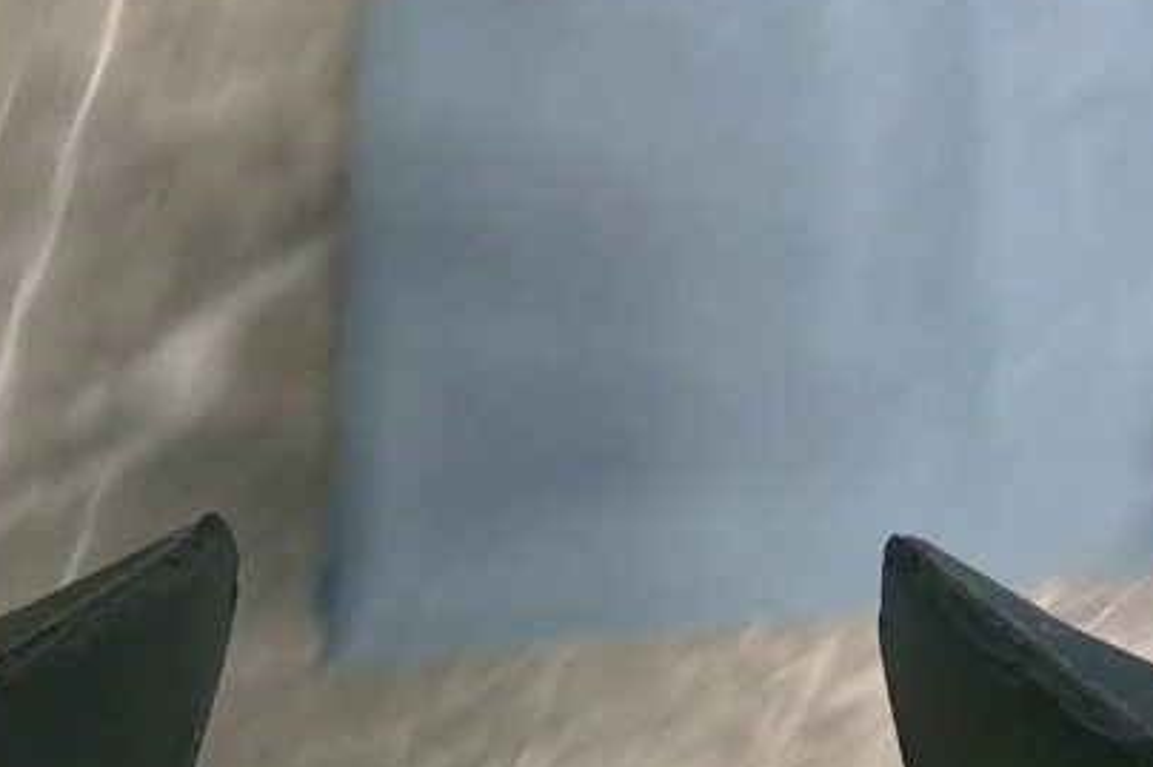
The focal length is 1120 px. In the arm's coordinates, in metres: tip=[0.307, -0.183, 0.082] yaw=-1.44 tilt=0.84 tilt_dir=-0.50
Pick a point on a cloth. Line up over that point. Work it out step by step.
Cloth: pixel (834, 146)
Where the gripper would land: (357, 441)
Error right in the picture ≈ 0.112 m
Error up in the picture ≈ 0.055 m
Picture right, in the arm's axes = (cos(yaw), sin(yaw)) = (cos(-1.44), sin(-1.44)) = (0.130, -0.991)
Picture up, in the arm's axes = (-sin(yaw), cos(yaw)) = (0.991, 0.130)
Move = error right × picture right + error up × picture up = 0.112 × (0.130, -0.991) + 0.055 × (0.991, 0.130) = (0.069, -0.104) m
New position = tip + move = (0.307, -0.183) + (0.069, -0.104) = (0.376, -0.287) m
Length of the move = √(0.069² + (-0.104)²) = 0.125 m
Lined up before moving (within 0.02 m)? 0.125 ≥ 0.02, so no
